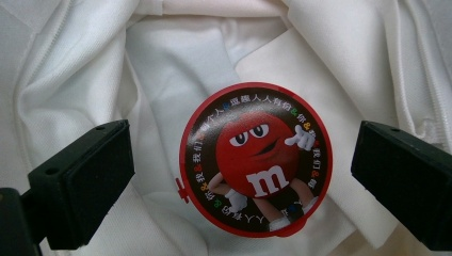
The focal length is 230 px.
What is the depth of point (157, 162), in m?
0.164
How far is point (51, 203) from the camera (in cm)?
5.7
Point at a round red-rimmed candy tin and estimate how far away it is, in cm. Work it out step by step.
Pixel: (256, 157)
Edge pixels: (232, 231), (280, 86)
Apparent size = sqrt((280 - 232)^2 + (231 - 86)^2) = 153 px
Real size ≈ 6.4 cm
Depth = focal length * real size / apparent size = 230 * 6.4 / 153 = 9.6 cm
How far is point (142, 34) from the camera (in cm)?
17.7
